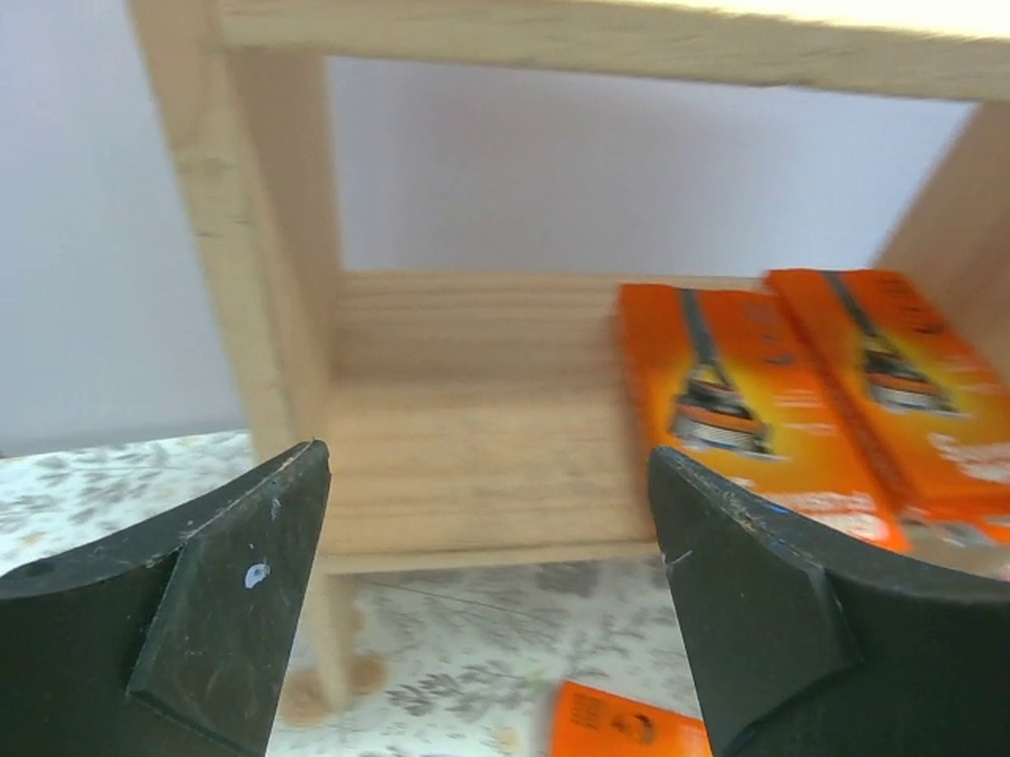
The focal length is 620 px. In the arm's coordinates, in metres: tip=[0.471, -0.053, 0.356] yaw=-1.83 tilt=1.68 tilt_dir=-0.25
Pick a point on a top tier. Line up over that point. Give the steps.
Top tier: pixel (931, 48)
Going straight down, the gripper lands at: (455, 660)
Error right in the image: about 0.088 m
Error up in the image: about 0.052 m
Image right, in the arm's axes = (cos(yaw), sin(yaw)) = (cos(-1.83), sin(-1.83)) = (-0.256, -0.967)
Image up, in the arm's axes = (-sin(yaw), cos(yaw)) = (0.967, -0.256)
Move = error right * image right + error up * image up = 0.088 * (-0.256, -0.967) + 0.052 * (0.967, -0.256) = (0.028, -0.098) m
Target = tip + move = (0.471, -0.053) + (0.028, -0.098) = (0.499, -0.151) m
Length of the move = sqrt(0.028^2 + (-0.098)^2) = 0.102 m
Lined up before moving (within 0.02 m)? 0.102 >= 0.02, so no
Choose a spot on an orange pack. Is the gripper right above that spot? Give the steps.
Orange pack: pixel (728, 385)
Going straight down, the gripper lands at: (455, 660)
Error right in the image: about 0.133 m
Error up in the image: about 0.137 m
Image right, in the arm's axes = (cos(yaw), sin(yaw)) = (cos(-1.83), sin(-1.83)) = (-0.256, -0.967)
Image up, in the arm's axes = (-sin(yaw), cos(yaw)) = (0.967, -0.256)
Move = error right * image right + error up * image up = 0.133 * (-0.256, -0.967) + 0.137 * (0.967, -0.256) = (0.098, -0.164) m
Target = tip + move = (0.471, -0.053) + (0.098, -0.164) = (0.569, -0.217) m
Length of the move = sqrt(0.098^2 + (-0.164)^2) = 0.191 m
Lined up (within 0.02 m)? 0.191 >= 0.02, so no
